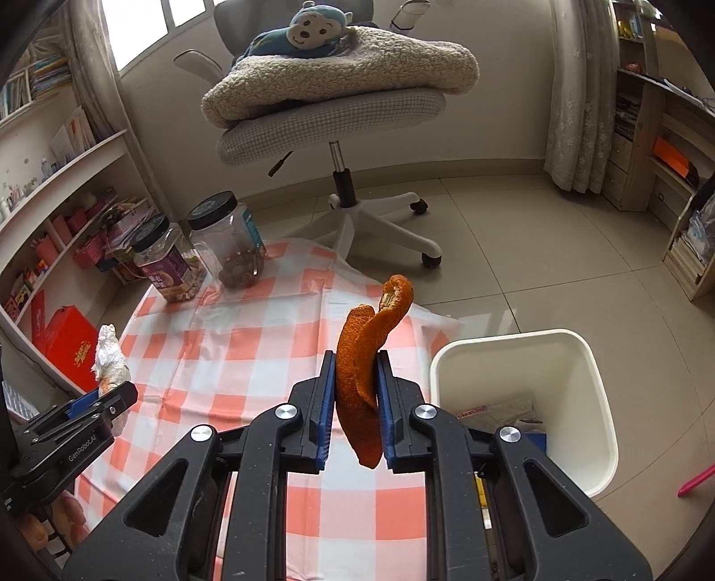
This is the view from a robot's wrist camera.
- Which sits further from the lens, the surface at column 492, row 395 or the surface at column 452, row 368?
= surface at column 492, row 395
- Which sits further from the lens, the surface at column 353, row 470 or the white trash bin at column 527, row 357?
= white trash bin at column 527, row 357
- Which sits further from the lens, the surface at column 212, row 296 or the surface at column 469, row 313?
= surface at column 469, row 313
